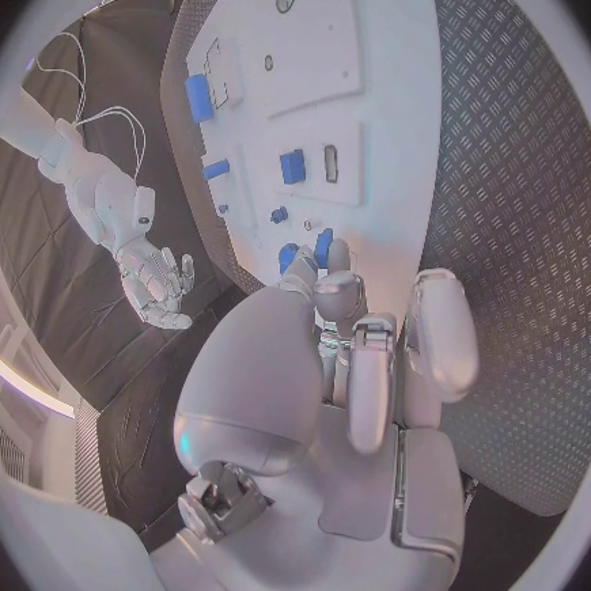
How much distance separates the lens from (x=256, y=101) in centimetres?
15.1

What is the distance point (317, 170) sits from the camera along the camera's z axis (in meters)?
0.138

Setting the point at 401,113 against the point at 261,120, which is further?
the point at 261,120

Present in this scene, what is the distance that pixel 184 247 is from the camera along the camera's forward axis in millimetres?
1190

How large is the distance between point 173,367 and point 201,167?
36.36 inches

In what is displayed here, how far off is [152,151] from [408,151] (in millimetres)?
1268

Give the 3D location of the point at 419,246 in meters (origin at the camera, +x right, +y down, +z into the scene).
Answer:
(0.089, -0.029, 0.113)

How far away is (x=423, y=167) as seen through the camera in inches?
3.36

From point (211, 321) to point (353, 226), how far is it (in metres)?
1.123

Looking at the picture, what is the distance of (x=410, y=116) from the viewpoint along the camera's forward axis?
75 mm

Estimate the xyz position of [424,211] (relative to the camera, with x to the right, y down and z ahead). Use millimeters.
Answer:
(84, -44, 98)

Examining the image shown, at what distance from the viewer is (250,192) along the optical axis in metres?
0.239

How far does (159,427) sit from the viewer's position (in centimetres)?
67.4

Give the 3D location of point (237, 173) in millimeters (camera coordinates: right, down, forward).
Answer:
(-80, -134, 225)

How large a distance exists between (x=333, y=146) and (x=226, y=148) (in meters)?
0.178

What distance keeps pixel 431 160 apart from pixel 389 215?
44 mm

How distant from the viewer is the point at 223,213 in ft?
1.056

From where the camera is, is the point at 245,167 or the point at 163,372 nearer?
the point at 245,167

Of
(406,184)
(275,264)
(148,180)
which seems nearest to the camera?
(406,184)

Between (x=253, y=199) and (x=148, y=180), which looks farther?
(x=148, y=180)

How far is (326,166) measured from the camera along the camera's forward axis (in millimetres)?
129

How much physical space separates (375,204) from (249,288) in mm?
392

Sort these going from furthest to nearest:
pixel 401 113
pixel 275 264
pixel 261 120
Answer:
pixel 275 264, pixel 261 120, pixel 401 113
